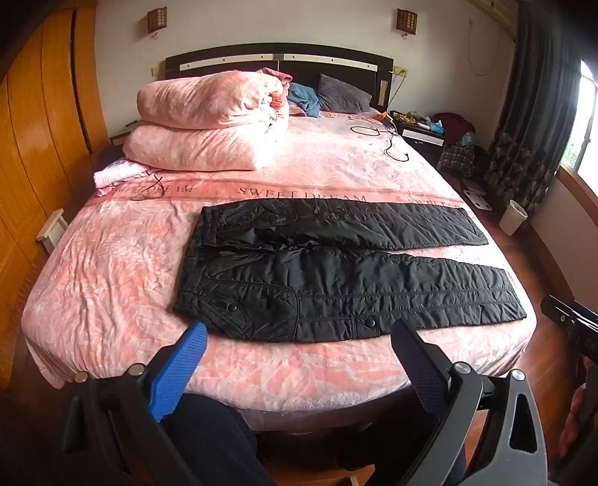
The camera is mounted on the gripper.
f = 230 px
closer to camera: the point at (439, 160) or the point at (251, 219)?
point at (251, 219)

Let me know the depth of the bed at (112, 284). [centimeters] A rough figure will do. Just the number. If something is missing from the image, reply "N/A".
43

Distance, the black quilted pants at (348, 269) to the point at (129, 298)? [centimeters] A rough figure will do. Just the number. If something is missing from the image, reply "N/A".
51

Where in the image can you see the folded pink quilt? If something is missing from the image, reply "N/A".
(209, 123)

